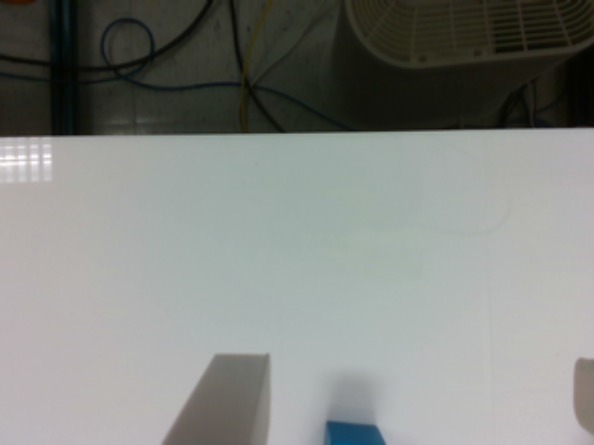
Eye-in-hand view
How far into the scene is the surface at (158, 50), counting from the camera? Reply in plain English.
Answer: Measured from the camera, the surface at (158, 50) is 127.5 centimetres away.
The surface at (158, 50) to the surface at (229, 317), how far? Reply in plain English.
Answer: The real-world distance between the surface at (158, 50) and the surface at (229, 317) is approximately 108.2 centimetres.
In this image, is the surface at (515, 395) over 66 centimetres away from the camera? Write 1 for yes and 0 for no.
Answer: 0
How far off is the surface at (335, 349) from the surface at (550, 76)? Reply in plain English.
Answer: In the real scene, the surface at (550, 76) and the surface at (335, 349) are separated by 124.8 centimetres, point to point.
